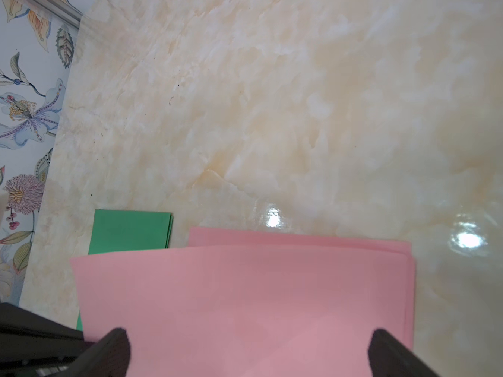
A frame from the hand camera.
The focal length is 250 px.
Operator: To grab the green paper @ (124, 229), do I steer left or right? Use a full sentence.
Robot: In this image, the green paper @ (124, 229) sits on the gripper's left.
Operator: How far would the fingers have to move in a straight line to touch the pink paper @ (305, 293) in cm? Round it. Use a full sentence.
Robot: Measured from the fingertips, the pink paper @ (305, 293) is 8 cm away.
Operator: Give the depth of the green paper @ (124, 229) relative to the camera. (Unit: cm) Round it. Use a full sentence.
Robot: From the viewpoint of this photo, the green paper @ (124, 229) is 33 cm away.
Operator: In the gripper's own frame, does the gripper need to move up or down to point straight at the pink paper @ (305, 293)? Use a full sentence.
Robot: To aim directly at the pink paper @ (305, 293), the end effector must shift, in its own frame, down.
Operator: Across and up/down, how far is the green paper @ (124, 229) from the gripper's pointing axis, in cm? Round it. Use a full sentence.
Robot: The sideways and vertical offset from the gripper's axis to the green paper @ (124, 229) is 17 cm to the left and 9 cm down.
